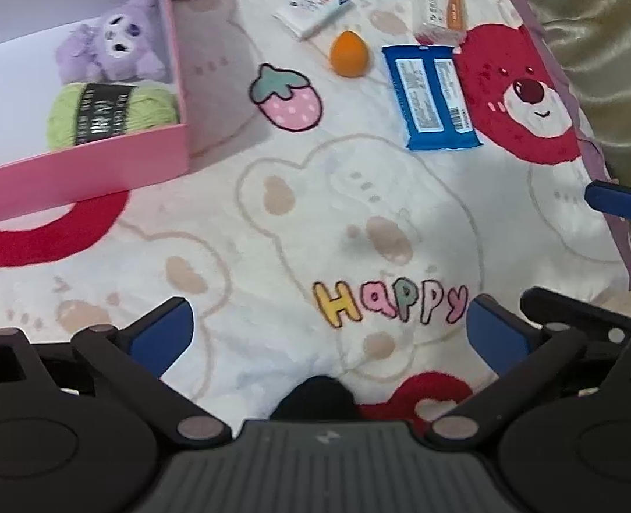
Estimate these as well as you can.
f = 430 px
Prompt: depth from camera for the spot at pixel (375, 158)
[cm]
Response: 40.9 cm

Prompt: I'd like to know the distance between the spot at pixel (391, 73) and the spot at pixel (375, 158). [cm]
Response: 10.3 cm

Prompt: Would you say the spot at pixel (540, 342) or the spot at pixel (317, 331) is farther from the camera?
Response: The spot at pixel (317, 331)

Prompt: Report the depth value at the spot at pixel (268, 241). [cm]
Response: 37.3 cm

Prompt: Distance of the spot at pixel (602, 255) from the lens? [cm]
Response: 44.7 cm

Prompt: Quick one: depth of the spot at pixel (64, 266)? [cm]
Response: 32.9 cm

